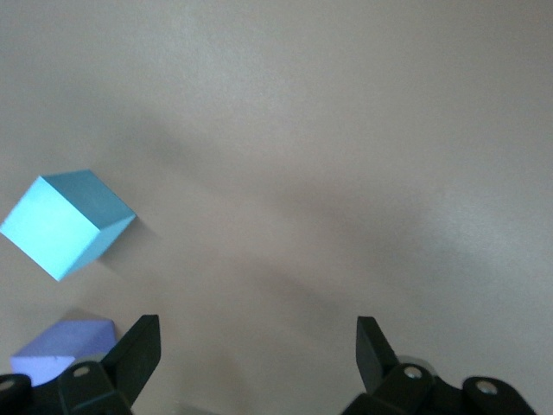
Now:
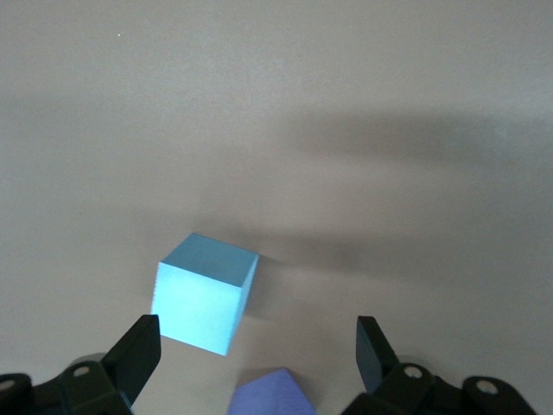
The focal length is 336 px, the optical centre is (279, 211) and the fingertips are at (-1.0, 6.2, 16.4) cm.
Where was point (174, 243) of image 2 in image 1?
[66, 168]
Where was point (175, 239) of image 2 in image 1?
[70, 166]
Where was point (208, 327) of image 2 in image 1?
[55, 250]
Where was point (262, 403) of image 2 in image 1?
[72, 339]
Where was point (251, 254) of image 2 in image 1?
[129, 211]
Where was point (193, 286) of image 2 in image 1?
[59, 209]
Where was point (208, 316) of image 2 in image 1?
[58, 239]
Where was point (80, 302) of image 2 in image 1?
out of view
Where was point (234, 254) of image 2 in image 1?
[113, 203]
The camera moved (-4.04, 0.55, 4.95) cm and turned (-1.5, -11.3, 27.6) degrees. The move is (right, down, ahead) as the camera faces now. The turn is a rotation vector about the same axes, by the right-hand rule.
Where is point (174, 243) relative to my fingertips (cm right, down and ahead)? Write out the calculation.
In image 1: (66, 168)
Lens distortion: small, but the point shifts too little to triangulate reliably
Depth ~ 29.1 cm
Right of the camera = (x - centre x) * depth / focal length = (174 - 279) * 29.1 / 336 = -9.1 cm
Down from the camera = (y - centre y) * depth / focal length = (243 - 211) * 29.1 / 336 = 2.8 cm
Offset = (right, down, depth) - fingertips = (-9.1, 2.8, 29.1) - (-1.0, 6.2, 16.4) = (-8.1, -3.4, 12.7) cm
Is that point where the fingertips would close? no
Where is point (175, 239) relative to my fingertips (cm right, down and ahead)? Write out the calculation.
In image 1: (70, 166)
Lens distortion: small, but the point shifts too little to triangulate reliably
Depth ~ 28.9 cm
Right of the camera = (x - centre x) * depth / focal length = (175 - 279) * 28.9 / 336 = -8.9 cm
Down from the camera = (y - centre y) * depth / focal length = (239 - 211) * 28.9 / 336 = 2.4 cm
Offset = (right, down, depth) - fingertips = (-8.9, 2.4, 28.9) - (-1.0, 6.2, 16.4) = (-7.9, -3.8, 12.5) cm
Is that point where the fingertips would close? no
